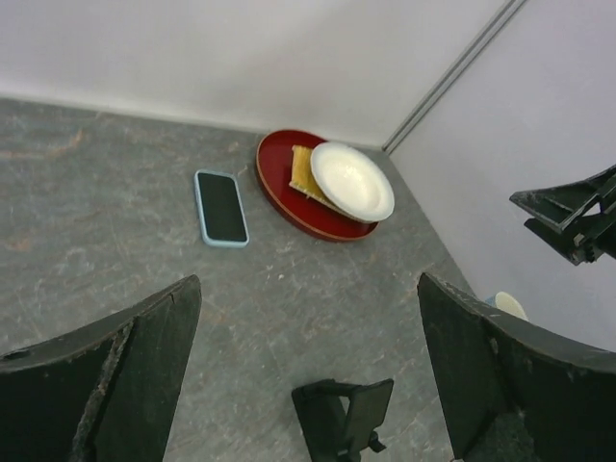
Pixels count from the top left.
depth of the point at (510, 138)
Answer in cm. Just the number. 85.2
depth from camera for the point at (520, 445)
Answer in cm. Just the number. 7.8
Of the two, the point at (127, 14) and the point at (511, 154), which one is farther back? point at (511, 154)
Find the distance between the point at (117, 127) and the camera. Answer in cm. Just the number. 63.3
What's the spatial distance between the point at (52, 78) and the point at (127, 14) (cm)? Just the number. 16.2
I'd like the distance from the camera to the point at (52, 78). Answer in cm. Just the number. 59.4
